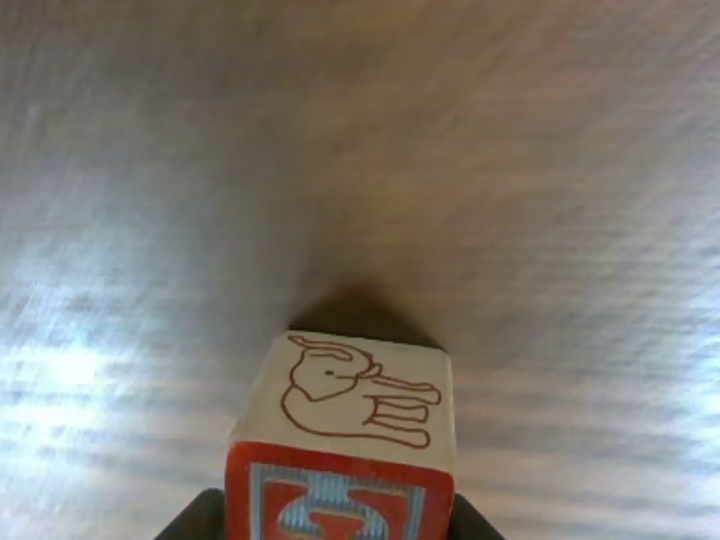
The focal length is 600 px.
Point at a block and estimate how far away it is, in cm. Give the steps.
Location: (340, 457)
Opposite edges: (229, 453), (453, 490)
Size in pixels = √((453 − 229)² + (490 − 453)²) = 227 px
True size ≈ 2.9 cm
Distance from the camera = focal length × true size / size in pixels = 600 × 2.9 / 227 = 7.7 cm
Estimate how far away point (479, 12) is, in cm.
7.5
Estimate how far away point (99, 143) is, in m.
0.096
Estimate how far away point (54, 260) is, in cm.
11.0
